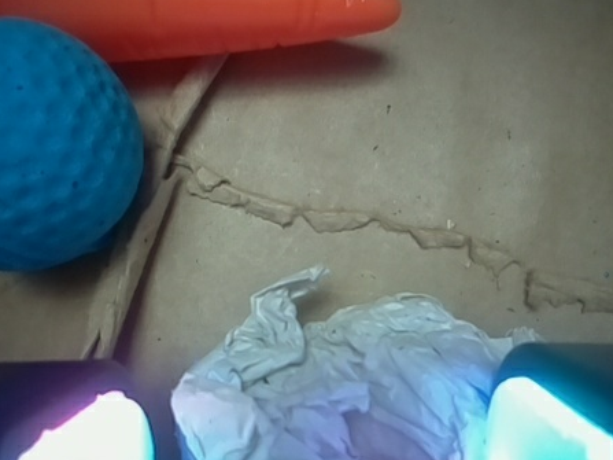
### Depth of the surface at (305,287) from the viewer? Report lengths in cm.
Estimated at 8.8 centimetres.

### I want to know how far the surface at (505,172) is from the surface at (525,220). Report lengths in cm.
Somewhere around 1.0 centimetres.

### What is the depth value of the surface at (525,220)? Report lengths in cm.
Around 8.9 centimetres.

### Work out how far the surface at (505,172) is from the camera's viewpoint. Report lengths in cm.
Roughly 9.1 centimetres from the viewpoint.

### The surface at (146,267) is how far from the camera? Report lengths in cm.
Somewhere near 9.0 centimetres.

